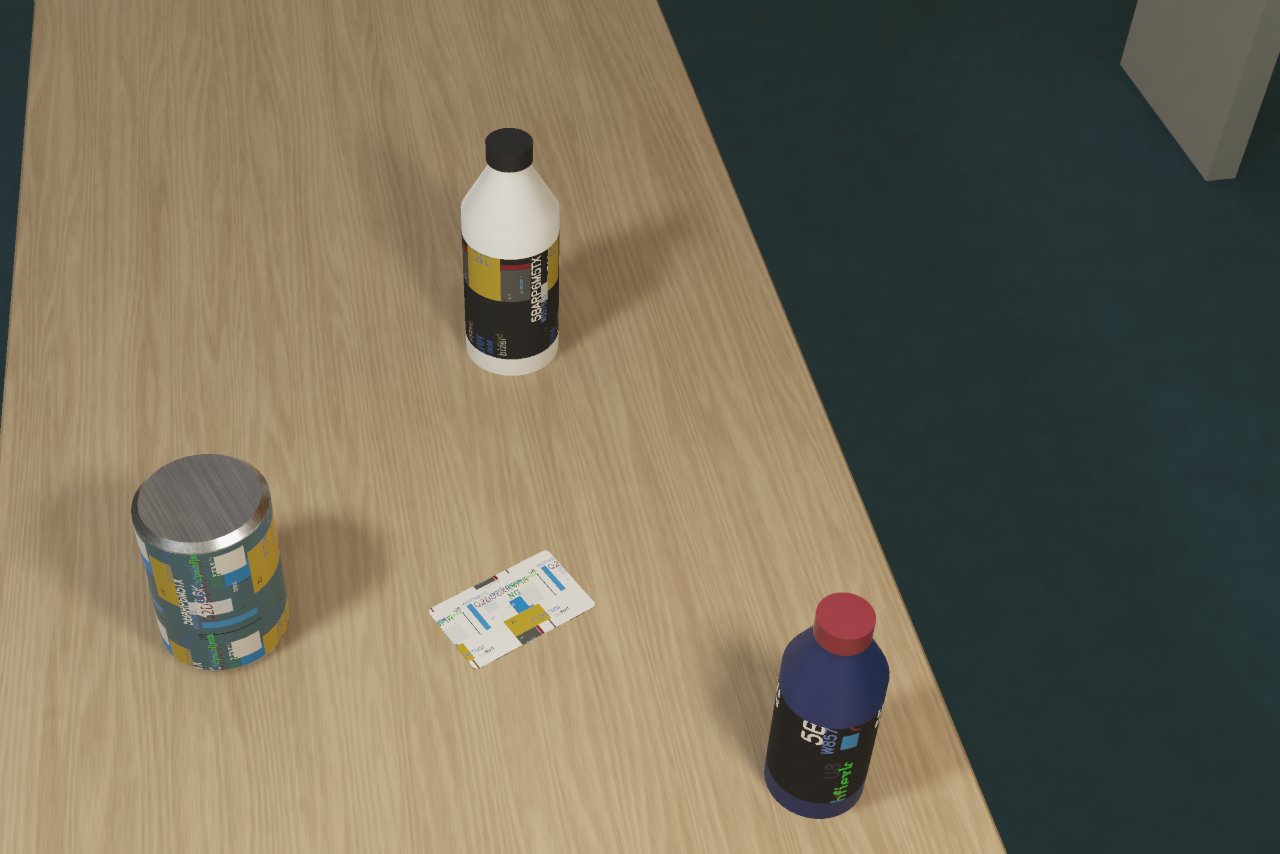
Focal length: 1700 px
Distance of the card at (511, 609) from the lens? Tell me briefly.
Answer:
The card at (511, 609) sits about 1.013 meters away.
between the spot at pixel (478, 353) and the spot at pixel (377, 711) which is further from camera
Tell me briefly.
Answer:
That would be the spot at pixel (478, 353).
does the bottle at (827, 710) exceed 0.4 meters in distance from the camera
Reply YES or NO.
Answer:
YES.
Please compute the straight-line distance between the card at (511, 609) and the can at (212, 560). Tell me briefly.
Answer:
Around 0.191 meters.
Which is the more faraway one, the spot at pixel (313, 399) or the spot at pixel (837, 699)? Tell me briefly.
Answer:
Looks like the spot at pixel (313, 399).
